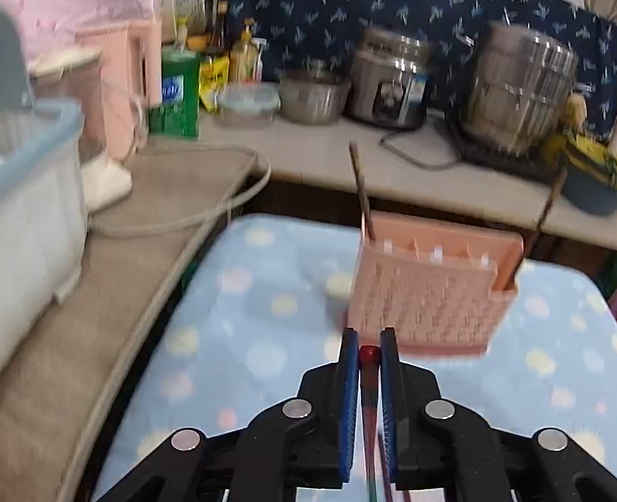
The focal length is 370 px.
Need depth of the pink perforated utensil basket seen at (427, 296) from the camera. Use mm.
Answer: Roughly 356 millimetres from the viewpoint.
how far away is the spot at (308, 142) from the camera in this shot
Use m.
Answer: Approximately 0.789 metres.
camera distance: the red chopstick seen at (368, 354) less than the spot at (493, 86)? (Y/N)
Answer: Y
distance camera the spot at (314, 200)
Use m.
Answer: 0.724 metres or so.
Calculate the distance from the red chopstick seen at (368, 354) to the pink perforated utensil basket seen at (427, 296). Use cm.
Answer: ~26.0 centimetres
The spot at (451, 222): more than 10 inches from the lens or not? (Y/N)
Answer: Y
